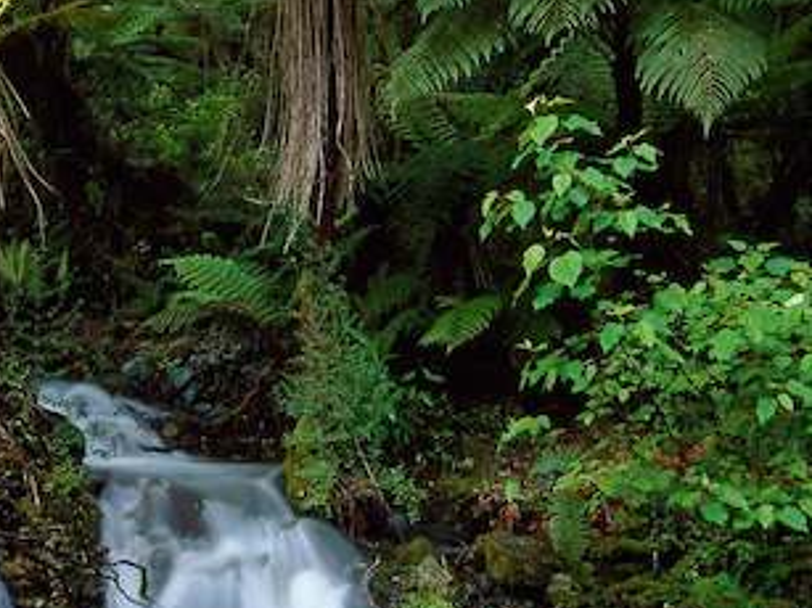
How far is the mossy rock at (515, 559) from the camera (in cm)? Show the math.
Endpoints: (476, 556), (554, 556)
True size ≈ 30.0 cm
Size in pixels = 554 - 476 = 78 px
Focal length ≈ 1130 px
Distance from the camera = focal length * true size / size in pixels = 1130 * 30.0 / 78 = 434.6 cm
